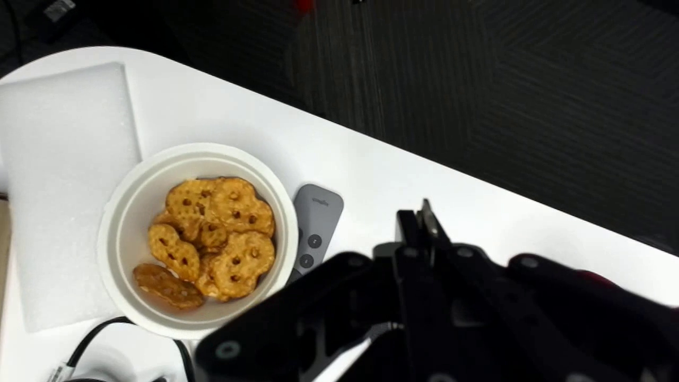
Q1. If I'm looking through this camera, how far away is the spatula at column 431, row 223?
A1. approximately 15.3 cm

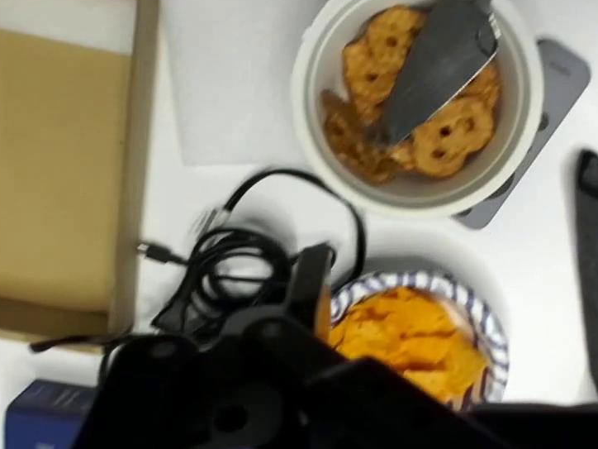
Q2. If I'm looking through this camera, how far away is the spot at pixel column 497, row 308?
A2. approximately 44.8 cm

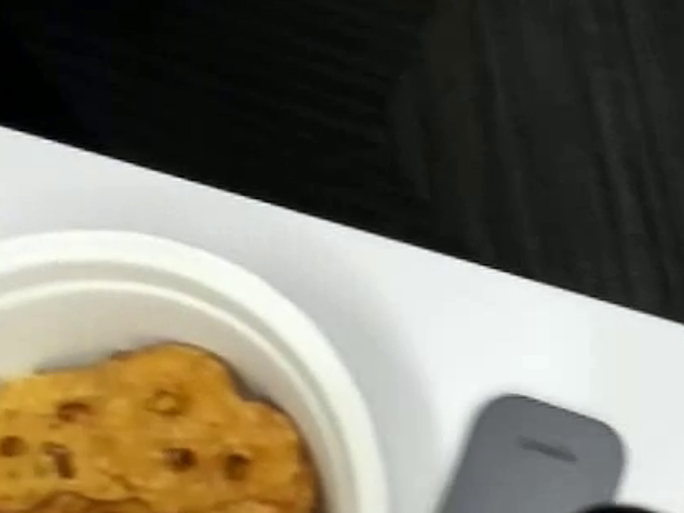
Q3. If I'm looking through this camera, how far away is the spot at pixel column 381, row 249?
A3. approximately 37.8 cm

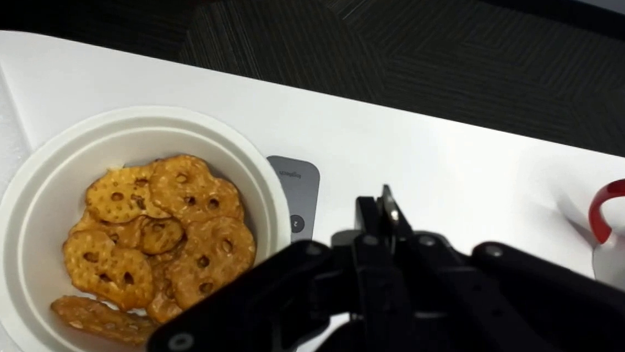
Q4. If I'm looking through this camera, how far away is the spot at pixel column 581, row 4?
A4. approximately 146.4 cm

